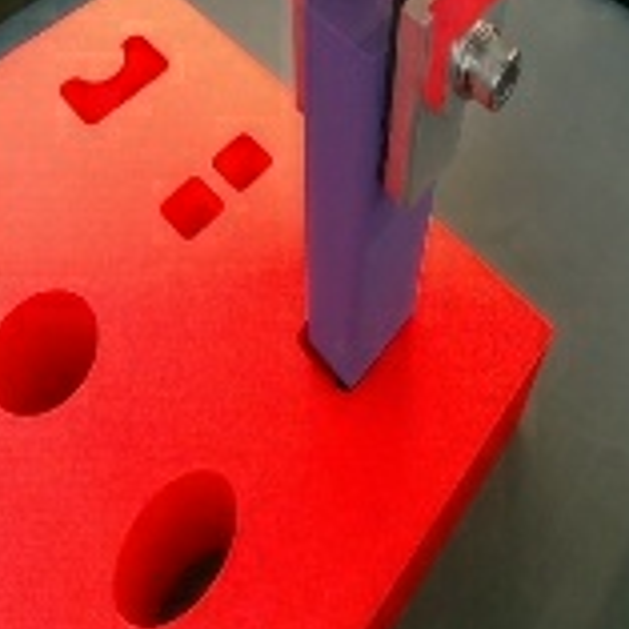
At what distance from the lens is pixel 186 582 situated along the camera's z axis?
0.700 feet

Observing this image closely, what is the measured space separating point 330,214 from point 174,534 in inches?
3.67

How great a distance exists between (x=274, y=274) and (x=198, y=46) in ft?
0.333

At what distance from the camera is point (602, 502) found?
23.5 cm

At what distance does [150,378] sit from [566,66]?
0.268 meters

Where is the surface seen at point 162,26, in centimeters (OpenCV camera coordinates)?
(-6.9, -9.8, 27.8)

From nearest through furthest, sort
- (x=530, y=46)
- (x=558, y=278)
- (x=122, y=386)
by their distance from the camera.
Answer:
(x=122, y=386), (x=558, y=278), (x=530, y=46)

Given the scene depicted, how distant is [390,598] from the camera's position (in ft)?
0.593

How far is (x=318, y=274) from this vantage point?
7.01 inches

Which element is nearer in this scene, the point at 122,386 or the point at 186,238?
the point at 122,386

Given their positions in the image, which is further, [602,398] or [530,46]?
[530,46]

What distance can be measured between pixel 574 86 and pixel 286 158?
18.6cm

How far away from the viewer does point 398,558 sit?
0.178 meters

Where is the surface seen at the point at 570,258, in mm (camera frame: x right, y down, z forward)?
(118, -19, 284)

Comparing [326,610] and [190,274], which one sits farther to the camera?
[190,274]

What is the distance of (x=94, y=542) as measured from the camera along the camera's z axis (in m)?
0.179

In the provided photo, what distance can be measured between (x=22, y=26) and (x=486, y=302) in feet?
0.982

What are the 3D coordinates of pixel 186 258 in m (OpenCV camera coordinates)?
(-0.045, -0.015, 0.222)

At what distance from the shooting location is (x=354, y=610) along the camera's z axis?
17.1cm

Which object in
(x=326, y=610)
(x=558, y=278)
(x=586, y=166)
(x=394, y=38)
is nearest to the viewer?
(x=394, y=38)

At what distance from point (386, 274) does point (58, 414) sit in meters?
0.105

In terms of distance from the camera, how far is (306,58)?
0.445 ft

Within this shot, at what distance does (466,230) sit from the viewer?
0.292 metres
